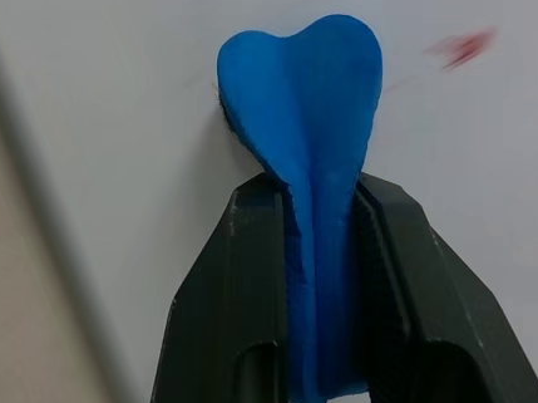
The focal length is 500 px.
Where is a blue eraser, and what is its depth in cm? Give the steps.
Position in the image: (300, 94)
Opposite edges: (293, 35), (360, 392)
Apparent size = √((360 - 293)² + (392 - 35)²) = 363 px
Physical size ≈ 6.7 cm
Distance from the camera = focal length · physical size / apparent size = 500 · 6.7 / 363 = 9.2 cm
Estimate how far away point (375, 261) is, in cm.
7.0
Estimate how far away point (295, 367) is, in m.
0.075
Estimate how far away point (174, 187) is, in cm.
12.1
